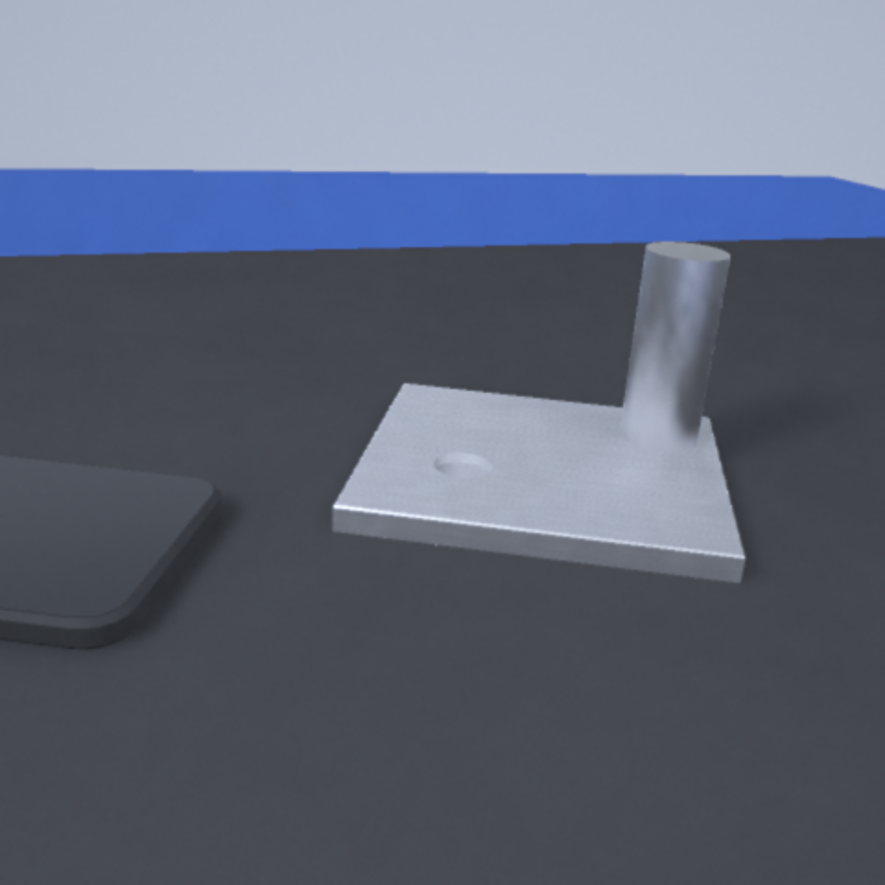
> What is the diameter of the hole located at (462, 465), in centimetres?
2 centimeters
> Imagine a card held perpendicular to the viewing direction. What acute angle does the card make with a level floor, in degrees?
66°
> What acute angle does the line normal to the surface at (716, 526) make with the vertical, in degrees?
0°
